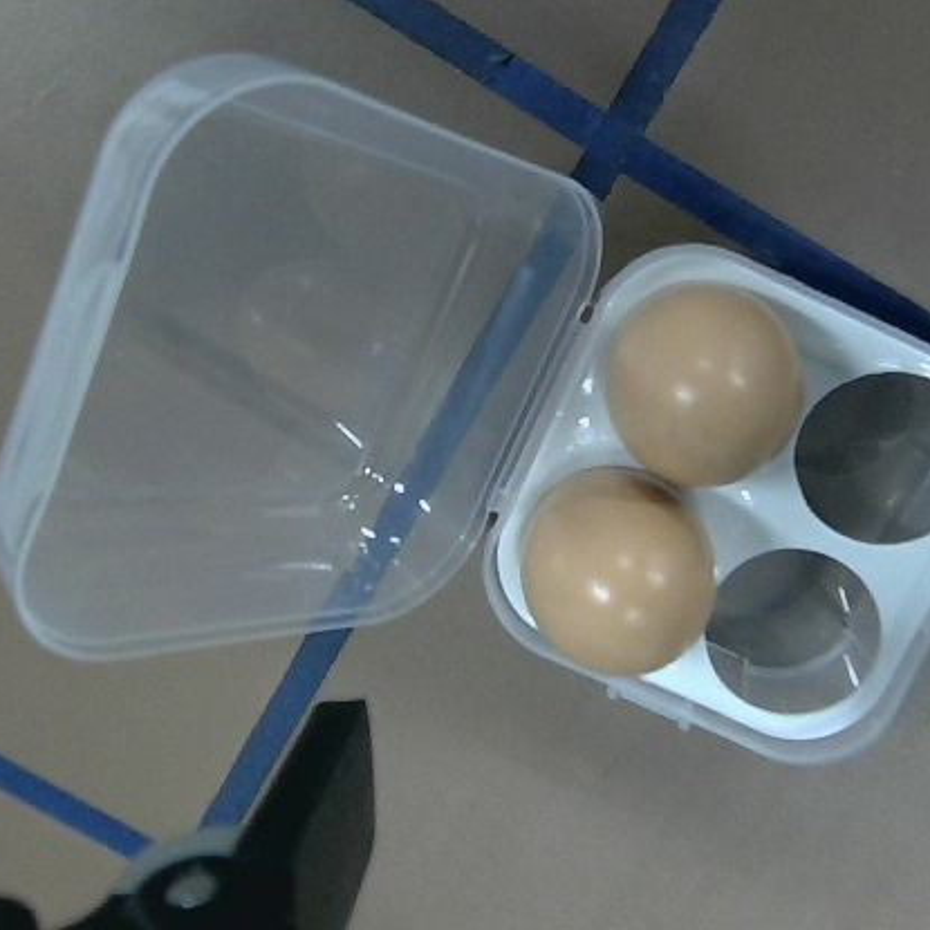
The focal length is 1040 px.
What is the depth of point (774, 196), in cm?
25.1
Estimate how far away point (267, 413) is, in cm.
26.5
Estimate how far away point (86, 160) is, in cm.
25.5
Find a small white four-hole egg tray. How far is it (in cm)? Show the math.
Location: (760, 514)
Endpoints: (651, 709), (851, 310)
Span in the image = √((851 − 651)² + (709 − 310)²) = 446 px
Physical span ≈ 10.9 cm
Depth = focal length × physical span ÷ span in the image = 1040 × 10.9 ÷ 446 = 25.4 cm
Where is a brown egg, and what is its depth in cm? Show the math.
Location: (615, 559)
Endpoints: (618, 469), (618, 673)
Span in the image = 673 − 469 = 204 px
Physical span ≈ 4.3 cm
Depth = focal length × physical span ÷ span in the image = 1040 × 4.3 ÷ 204 = 21.9 cm
